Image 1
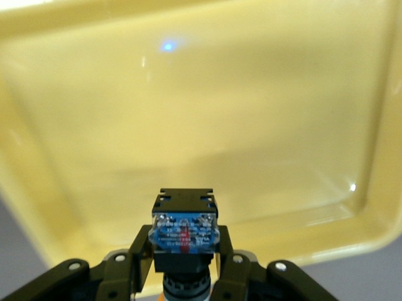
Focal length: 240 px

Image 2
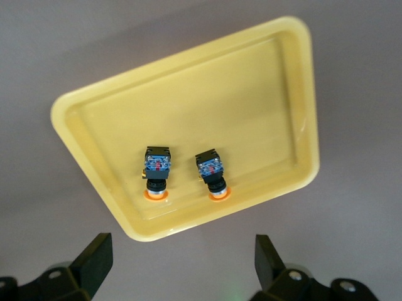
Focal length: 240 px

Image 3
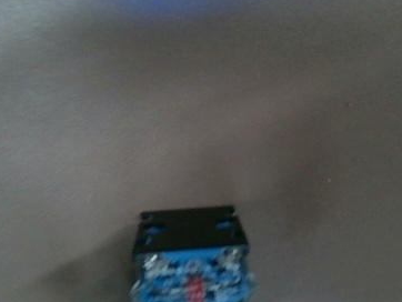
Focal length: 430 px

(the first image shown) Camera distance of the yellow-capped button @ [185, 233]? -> The depth is 12.0 centimetres.
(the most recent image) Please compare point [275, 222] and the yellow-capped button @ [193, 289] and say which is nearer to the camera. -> The yellow-capped button @ [193, 289].
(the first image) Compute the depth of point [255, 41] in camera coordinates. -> Point [255, 41] sits about 17.2 centimetres away.
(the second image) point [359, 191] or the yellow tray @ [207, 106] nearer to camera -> The yellow tray @ [207, 106] is closer to the camera.
